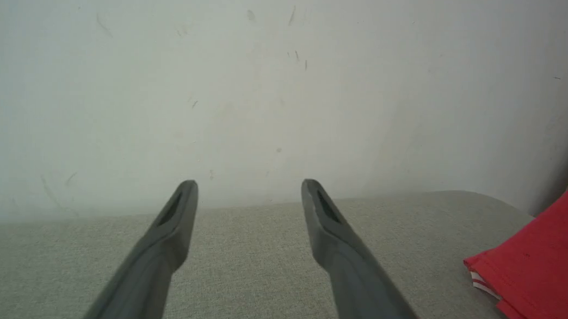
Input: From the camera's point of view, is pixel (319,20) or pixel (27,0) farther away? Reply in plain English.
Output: Farther: pixel (319,20)
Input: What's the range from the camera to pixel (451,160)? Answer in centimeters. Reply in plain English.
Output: I'd say 66.7 cm.
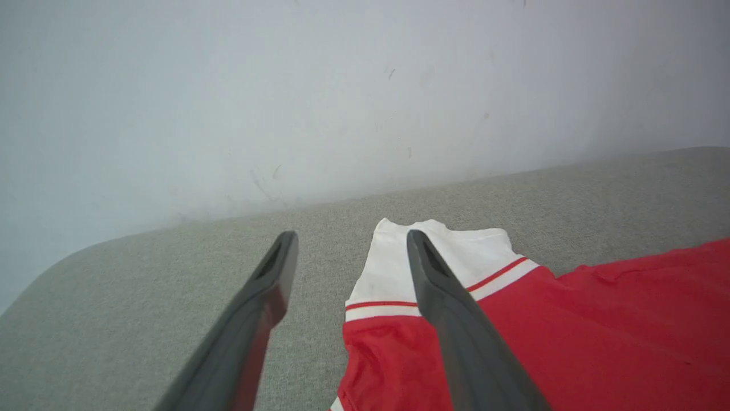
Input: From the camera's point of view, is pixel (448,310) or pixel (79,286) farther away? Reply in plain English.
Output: Farther: pixel (79,286)
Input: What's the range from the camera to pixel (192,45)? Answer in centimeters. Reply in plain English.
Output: I'd say 34.8 cm.
